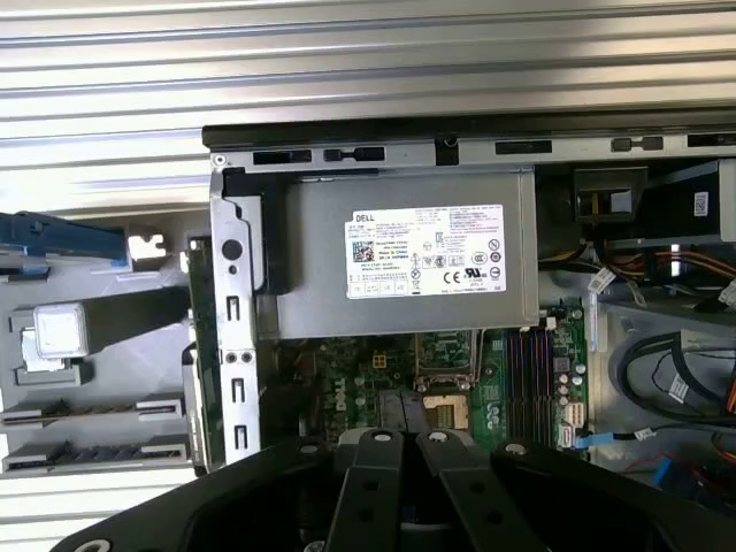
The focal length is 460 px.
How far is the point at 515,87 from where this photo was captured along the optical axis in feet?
1.213

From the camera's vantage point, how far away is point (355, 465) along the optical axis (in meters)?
0.101

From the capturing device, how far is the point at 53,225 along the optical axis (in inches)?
10.33

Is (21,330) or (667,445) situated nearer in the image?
(21,330)

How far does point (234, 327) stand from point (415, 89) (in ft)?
0.855

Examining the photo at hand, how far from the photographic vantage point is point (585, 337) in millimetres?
379

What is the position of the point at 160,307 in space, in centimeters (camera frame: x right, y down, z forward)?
(-15.7, 2.0, 34.0)

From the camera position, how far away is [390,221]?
8.73 inches

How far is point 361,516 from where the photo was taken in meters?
0.081

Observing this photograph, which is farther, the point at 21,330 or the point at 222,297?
the point at 21,330

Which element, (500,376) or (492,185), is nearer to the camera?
(492,185)

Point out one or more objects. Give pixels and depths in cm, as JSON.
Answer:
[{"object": "ram", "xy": [200, 345], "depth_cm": 30.3}]

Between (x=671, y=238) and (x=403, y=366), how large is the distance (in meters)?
0.206

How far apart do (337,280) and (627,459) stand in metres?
0.329

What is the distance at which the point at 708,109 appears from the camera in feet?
0.694

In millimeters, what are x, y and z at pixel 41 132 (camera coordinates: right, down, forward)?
(-270, -123, 371)

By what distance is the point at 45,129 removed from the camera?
0.371 meters

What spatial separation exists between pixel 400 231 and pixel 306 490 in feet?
0.464
